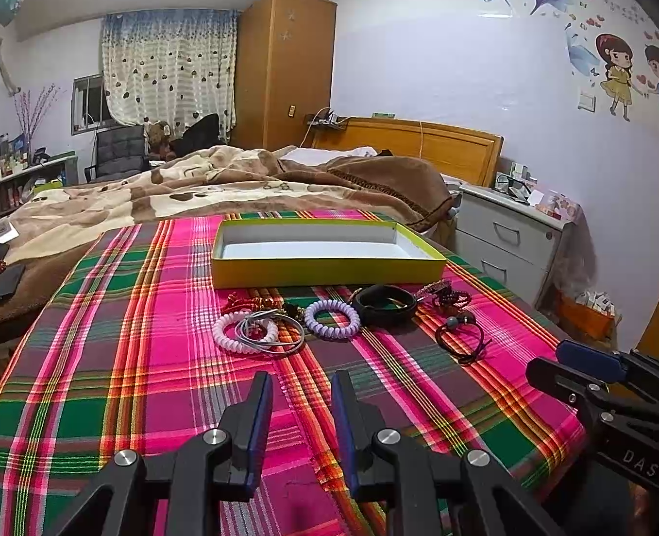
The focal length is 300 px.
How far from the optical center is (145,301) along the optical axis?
0.856ft

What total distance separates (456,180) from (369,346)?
118.8cm

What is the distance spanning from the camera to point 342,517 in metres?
0.109

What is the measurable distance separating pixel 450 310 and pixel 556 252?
0.758 m

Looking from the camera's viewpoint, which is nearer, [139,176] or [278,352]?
[278,352]

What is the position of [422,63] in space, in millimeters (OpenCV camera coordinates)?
(585, -1250, 1441)

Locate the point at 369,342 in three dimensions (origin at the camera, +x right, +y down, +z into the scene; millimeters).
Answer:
(35, 63, 248)

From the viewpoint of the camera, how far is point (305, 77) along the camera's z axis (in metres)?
1.992

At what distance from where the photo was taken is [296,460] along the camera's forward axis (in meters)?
0.139

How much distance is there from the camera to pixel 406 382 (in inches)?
8.14

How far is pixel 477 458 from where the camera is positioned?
0.201 feet

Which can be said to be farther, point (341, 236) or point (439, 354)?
point (341, 236)

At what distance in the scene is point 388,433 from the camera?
75 millimetres

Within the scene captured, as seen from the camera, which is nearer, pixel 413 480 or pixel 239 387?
pixel 413 480

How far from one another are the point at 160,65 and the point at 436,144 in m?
2.377

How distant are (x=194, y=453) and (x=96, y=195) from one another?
136.9cm

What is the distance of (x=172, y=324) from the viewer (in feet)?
0.779
